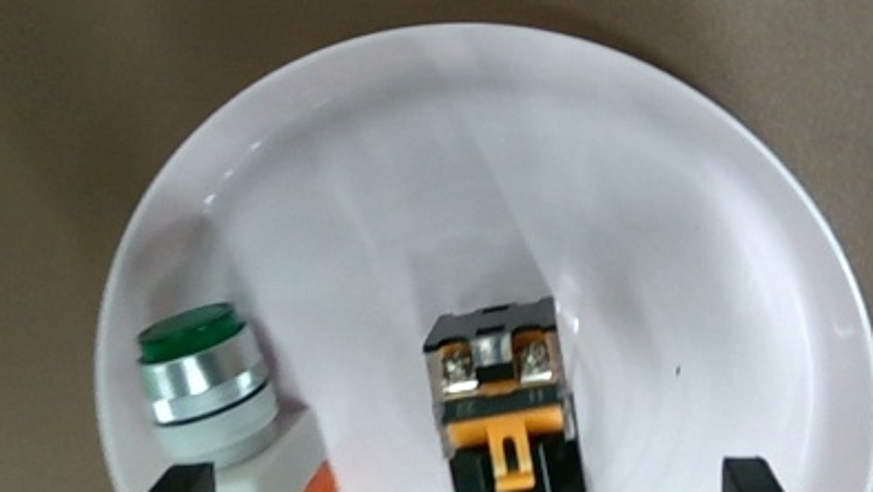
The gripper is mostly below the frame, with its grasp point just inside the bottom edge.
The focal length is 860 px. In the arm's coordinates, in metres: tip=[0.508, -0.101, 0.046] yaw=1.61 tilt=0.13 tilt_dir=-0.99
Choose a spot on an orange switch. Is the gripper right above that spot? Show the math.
Orange switch: at (508, 459)
Where the gripper would land: (482, 430)
Error right in the picture ≈ 0.006 m
Error up in the picture ≈ -0.007 m
Picture right, in the arm's axes = (cos(yaw), sin(yaw)) = (cos(1.61), sin(1.61)) = (-0.039, 0.999)
Picture up, in the arm's axes = (-sin(yaw), cos(yaw)) = (-0.999, -0.039)
Move = error right × picture right + error up × picture up = 0.006 × (-0.039, 0.999) + (-0.007) × (-0.999, -0.039) = (0.007, 0.006) m
New position = tip + move = (0.508, -0.101) + (0.007, 0.006) = (0.515, -0.095) m
Distance to move = √(0.007² + 0.006²) = 0.009 m
Lined up (within 0.02 m)? 0.009 < 0.02, so yes
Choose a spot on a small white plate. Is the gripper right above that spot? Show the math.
Small white plate: at (701, 205)
Where the gripper would land: (482, 430)
Error right in the picture ≈ 0.048 m
Error up in the picture ≈ 0.042 m
Picture right, in the arm's axes = (cos(yaw), sin(yaw)) = (cos(1.61), sin(1.61)) = (-0.039, 0.999)
Picture up, in the arm's axes = (-sin(yaw), cos(yaw)) = (-0.999, -0.039)
Move = error right × picture right + error up × picture up = 0.048 × (-0.039, 0.999) + 0.042 × (-0.999, -0.039) = (-0.044, 0.046) m
New position = tip + move = (0.508, -0.101) + (-0.044, 0.046) = (0.464, -0.055) m
Distance to move = √((-0.044)² + 0.046²) = 0.064 m
Lined up (within 0.02 m)? 0.064 ≥ 0.02, so no
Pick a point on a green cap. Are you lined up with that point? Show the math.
Green cap: at (191, 333)
Where the gripper would land: (482, 430)
Error right in the picture ≈ -0.068 m
Error up in the picture ≈ 0.015 m
Picture right, in the arm's axes = (cos(yaw), sin(yaw)) = (cos(1.61), sin(1.61)) = (-0.039, 0.999)
Picture up, in the arm's axes = (-sin(yaw), cos(yaw)) = (-0.999, -0.039)
Move = error right × picture right + error up × picture up = -0.068 × (-0.039, 0.999) + 0.015 × (-0.999, -0.039) = (-0.012, -0.069) m
New position = tip + move = (0.508, -0.101) + (-0.012, -0.069) = (0.496, -0.170) m
Distance to move = √((-0.012)² + (-0.069)²) = 0.070 m
Lined up (within 0.02 m)? 0.070 ≥ 0.02, so no
